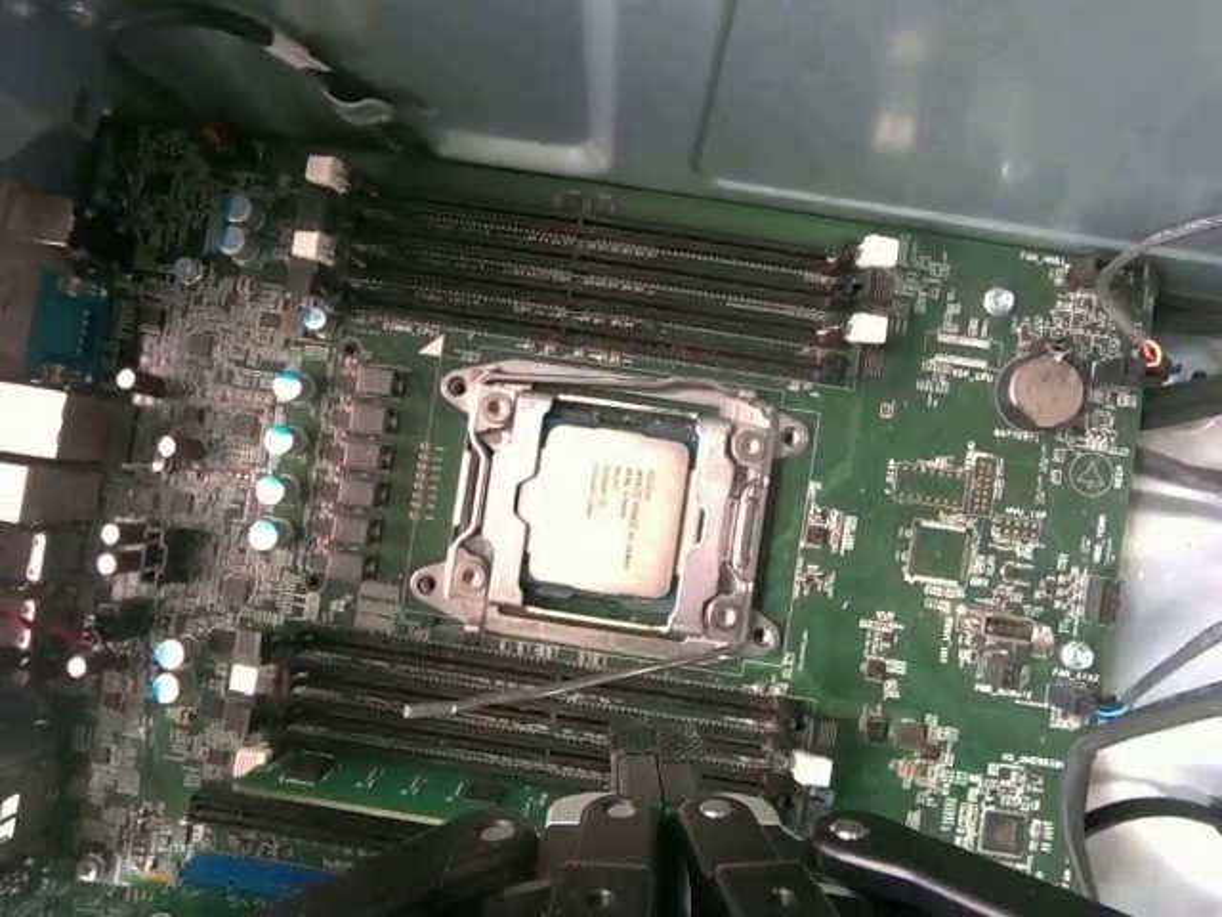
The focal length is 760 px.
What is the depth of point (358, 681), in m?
0.210
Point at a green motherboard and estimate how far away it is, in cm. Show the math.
Position in the image: (936, 593)
Edges: (165, 528), (1108, 633)
Size in the image = √((1108 - 165)² + (633 - 528)²) = 949 px
True size ≈ 26.7 cm
Distance = focal length · true size / size in the image = 760 · 26.7 / 949 = 21.4 cm
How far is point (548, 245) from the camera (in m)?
0.213
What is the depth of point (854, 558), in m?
0.212
